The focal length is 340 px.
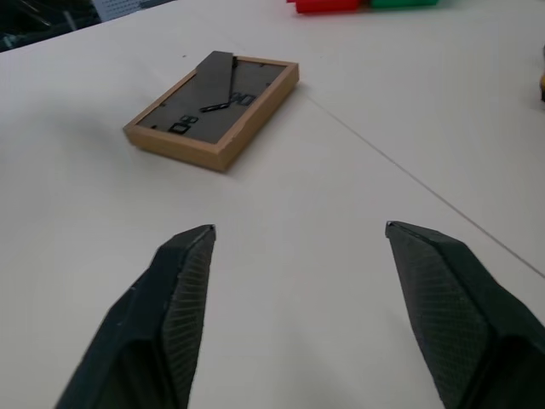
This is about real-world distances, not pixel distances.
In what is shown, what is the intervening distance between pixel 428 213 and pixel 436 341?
0.577 ft

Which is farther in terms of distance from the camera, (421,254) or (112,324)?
(421,254)

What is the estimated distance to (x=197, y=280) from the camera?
80mm

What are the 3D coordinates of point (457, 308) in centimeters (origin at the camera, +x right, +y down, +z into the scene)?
(3.7, 2.0, 6.5)

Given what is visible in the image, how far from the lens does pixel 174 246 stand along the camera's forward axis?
0.079m

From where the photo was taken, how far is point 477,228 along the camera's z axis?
0.217 meters

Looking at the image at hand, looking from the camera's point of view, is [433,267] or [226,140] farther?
[226,140]

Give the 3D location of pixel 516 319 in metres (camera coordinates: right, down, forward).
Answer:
(0.044, 0.020, 0.058)

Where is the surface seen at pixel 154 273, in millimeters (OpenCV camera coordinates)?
(-24, 14, 70)

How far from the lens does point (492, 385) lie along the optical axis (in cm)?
6.0

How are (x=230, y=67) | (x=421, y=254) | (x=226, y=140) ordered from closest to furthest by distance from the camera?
(x=421, y=254), (x=226, y=140), (x=230, y=67)

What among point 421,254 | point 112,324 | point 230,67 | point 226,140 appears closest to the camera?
point 112,324

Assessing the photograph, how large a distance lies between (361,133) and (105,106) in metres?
0.299

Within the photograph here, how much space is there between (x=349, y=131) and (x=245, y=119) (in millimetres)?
95

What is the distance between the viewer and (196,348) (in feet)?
0.251

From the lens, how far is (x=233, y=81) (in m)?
0.360

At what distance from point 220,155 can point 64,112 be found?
0.823 feet

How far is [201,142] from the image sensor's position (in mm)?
289

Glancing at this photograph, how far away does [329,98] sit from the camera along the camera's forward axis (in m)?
0.347

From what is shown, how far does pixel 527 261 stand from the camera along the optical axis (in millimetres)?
197

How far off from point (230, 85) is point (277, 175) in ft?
0.429

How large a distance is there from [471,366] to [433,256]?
0.022 metres

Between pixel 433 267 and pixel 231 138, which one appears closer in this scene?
pixel 433 267
